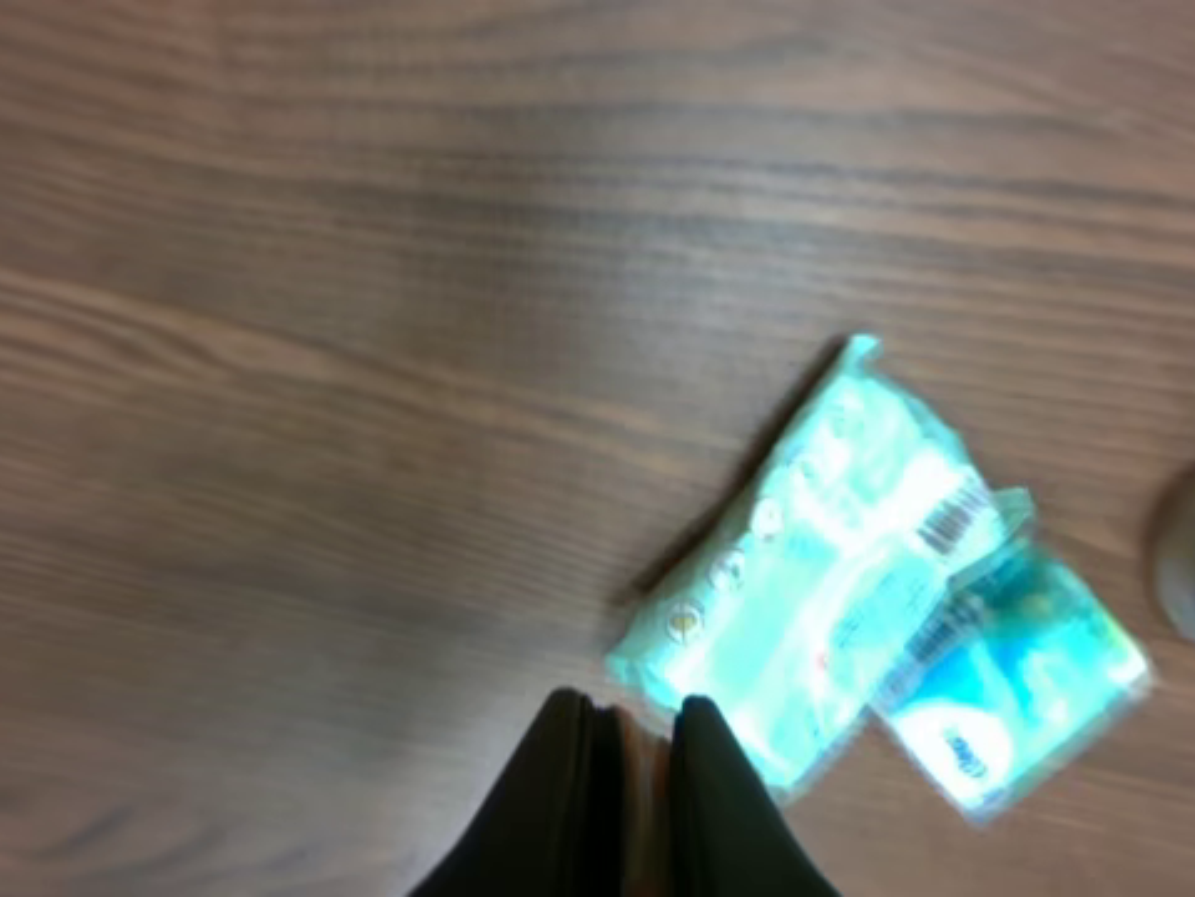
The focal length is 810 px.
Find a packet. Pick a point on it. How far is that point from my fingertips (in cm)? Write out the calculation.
Where the fingertips would meet: at (619, 737), depth ≈ 9.5 cm
Packet: at (777, 624), depth ≈ 23.4 cm
Forward = object depth - fingertip depth = 23.4 - 9.5 = 13.9 cm
Right of the fingertips ≈ 4.4 cm
Down from the fingertips ≈ 1.6 cm
Distance = √(forward² + right² + down²) = √(13.9² + 4.4² + 1.6²) = 14.7 cm
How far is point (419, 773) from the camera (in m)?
0.266
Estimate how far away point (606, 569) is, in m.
0.257
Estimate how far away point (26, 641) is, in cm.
24.7
